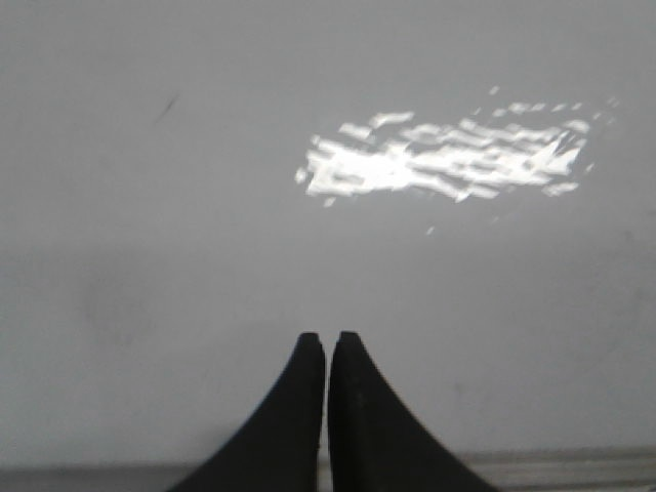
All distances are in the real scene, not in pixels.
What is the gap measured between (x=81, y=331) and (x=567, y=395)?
169 mm

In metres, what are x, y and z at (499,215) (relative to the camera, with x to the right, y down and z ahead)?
(0.065, -0.004, 0.192)

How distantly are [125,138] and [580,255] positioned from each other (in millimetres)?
176

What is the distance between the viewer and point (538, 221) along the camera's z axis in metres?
0.192

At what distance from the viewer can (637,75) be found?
20.8 centimetres

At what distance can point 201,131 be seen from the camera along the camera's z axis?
0.192 m

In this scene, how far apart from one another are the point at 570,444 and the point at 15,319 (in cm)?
19.3

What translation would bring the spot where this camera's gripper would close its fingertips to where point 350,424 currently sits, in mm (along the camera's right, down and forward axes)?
(4, -3, -40)

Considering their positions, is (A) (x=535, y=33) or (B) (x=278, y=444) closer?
(B) (x=278, y=444)

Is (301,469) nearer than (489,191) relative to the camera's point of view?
Yes

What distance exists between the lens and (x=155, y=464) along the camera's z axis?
0.534 feet

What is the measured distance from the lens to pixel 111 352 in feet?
0.569

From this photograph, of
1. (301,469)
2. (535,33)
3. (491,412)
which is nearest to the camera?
(301,469)

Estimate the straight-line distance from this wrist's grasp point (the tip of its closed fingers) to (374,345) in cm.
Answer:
6.6

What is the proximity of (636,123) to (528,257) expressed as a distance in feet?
0.239

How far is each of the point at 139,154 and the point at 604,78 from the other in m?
0.186

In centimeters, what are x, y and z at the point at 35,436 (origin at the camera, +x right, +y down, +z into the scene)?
(-9.4, 6.8, 16.4)

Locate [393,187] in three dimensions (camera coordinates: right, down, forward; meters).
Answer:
(0.025, -0.015, 0.193)

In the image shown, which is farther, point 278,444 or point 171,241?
point 171,241

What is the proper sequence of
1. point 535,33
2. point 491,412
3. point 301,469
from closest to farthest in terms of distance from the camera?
point 301,469 < point 491,412 < point 535,33

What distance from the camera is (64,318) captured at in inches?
6.89

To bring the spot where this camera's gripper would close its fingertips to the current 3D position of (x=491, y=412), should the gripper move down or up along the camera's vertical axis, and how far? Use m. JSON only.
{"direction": "down", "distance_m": 0.031}

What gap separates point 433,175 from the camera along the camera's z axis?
0.195 m

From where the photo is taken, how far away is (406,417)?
0.080 m

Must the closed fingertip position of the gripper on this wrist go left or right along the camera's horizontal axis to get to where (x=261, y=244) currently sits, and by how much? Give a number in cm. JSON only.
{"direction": "left", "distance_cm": 2.4}

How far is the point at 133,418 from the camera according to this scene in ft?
0.548
